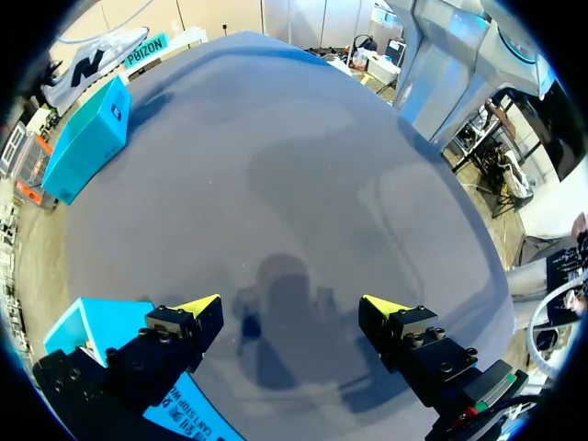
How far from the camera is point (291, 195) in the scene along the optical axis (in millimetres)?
291

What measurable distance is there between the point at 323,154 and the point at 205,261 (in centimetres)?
25.7

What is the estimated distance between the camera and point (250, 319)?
232 millimetres

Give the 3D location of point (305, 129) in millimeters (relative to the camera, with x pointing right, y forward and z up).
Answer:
(25, 338, 182)

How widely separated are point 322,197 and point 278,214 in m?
0.071

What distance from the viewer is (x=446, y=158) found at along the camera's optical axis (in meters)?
1.274

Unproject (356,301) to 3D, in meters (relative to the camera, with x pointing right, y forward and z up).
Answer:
(0.087, 0.242, -0.105)

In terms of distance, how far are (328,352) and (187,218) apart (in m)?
0.287

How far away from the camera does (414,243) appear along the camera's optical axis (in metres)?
0.270

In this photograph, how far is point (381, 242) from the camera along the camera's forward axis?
270 mm

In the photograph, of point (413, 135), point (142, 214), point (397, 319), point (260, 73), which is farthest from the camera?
point (260, 73)

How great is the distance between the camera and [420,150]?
1.103 ft

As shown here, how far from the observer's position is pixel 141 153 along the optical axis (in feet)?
1.063

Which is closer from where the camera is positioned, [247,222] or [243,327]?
[243,327]

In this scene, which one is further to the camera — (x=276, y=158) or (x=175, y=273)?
(x=276, y=158)

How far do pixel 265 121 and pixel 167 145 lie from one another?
0.218m

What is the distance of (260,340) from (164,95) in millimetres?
686

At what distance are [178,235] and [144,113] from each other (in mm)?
450

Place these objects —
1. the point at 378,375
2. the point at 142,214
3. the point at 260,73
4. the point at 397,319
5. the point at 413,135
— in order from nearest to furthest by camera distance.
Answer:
1. the point at 397,319
2. the point at 378,375
3. the point at 142,214
4. the point at 413,135
5. the point at 260,73

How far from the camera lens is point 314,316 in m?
0.235

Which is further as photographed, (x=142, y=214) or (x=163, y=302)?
(x=142, y=214)

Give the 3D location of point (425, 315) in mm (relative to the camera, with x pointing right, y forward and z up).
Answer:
(57, 62, -39)

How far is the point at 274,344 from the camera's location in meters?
0.222
